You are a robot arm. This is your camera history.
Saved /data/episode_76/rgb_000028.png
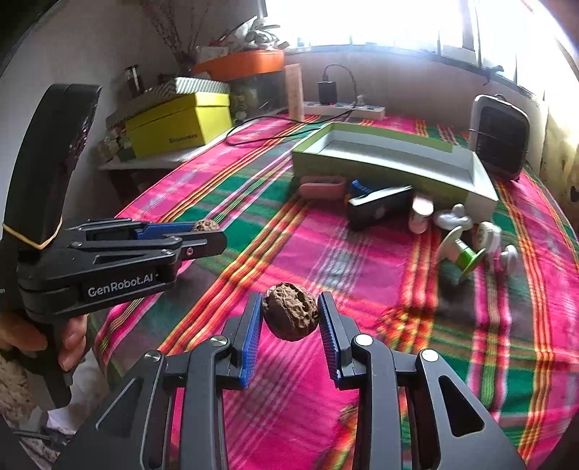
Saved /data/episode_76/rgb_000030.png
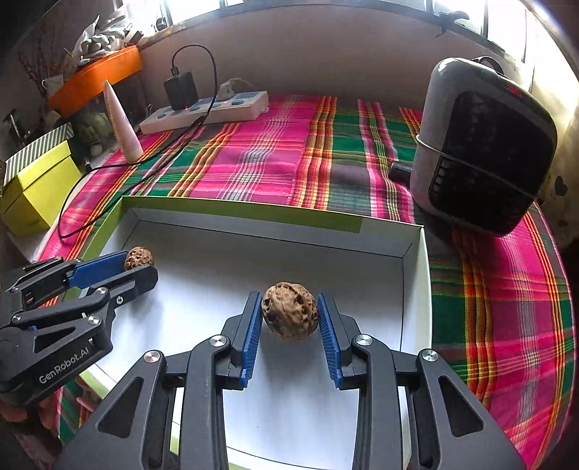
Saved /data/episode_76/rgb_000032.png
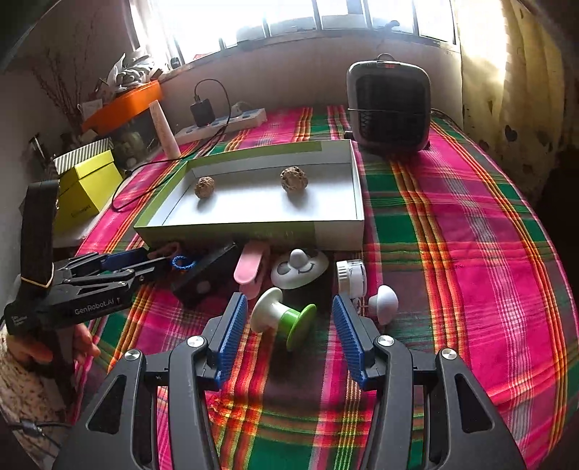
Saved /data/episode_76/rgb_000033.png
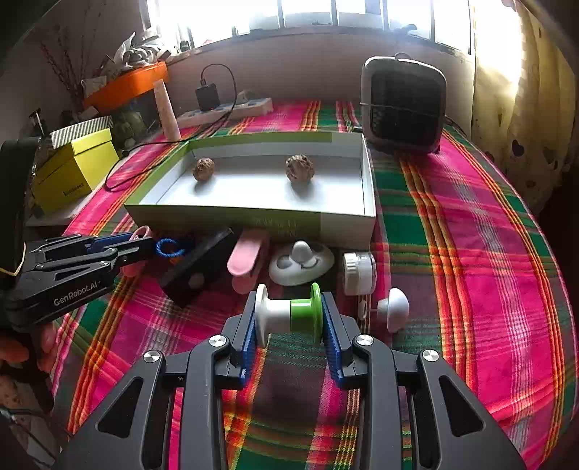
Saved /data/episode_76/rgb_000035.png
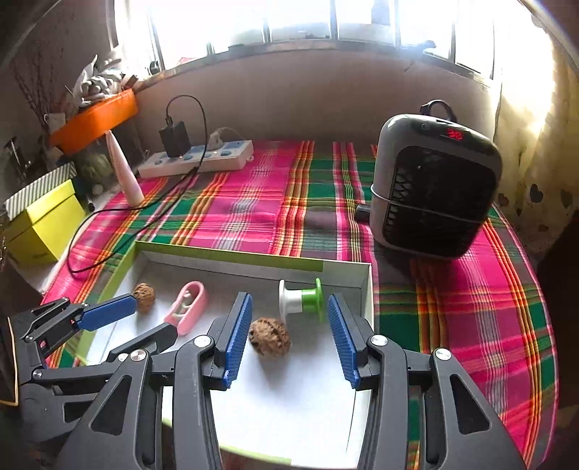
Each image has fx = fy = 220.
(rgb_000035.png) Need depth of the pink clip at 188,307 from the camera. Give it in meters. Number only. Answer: 0.173
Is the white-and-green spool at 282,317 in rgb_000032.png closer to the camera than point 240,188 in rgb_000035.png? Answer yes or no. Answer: Yes.
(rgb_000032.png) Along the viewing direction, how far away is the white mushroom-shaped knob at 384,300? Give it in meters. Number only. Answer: 0.126
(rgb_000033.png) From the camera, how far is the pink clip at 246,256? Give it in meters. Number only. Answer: 0.143
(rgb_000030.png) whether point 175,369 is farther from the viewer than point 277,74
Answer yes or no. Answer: No.
